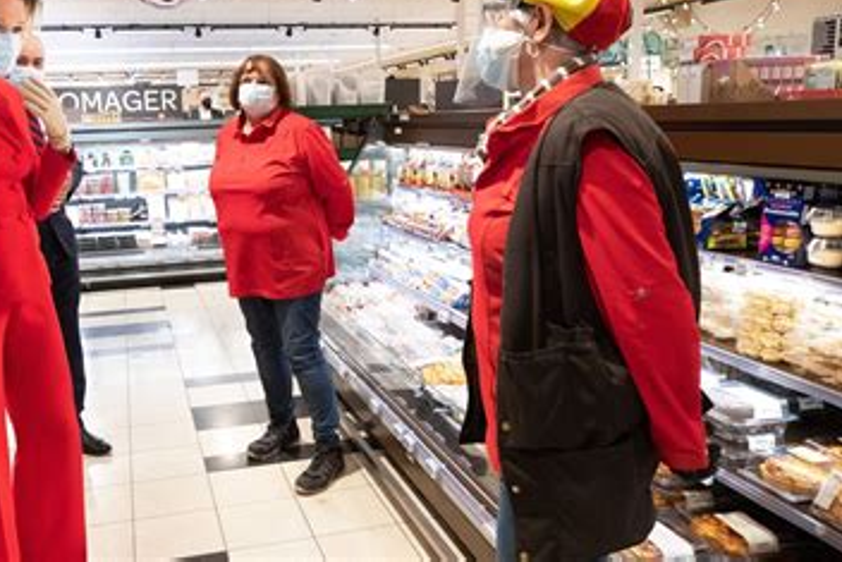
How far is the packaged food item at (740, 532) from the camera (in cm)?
230.5
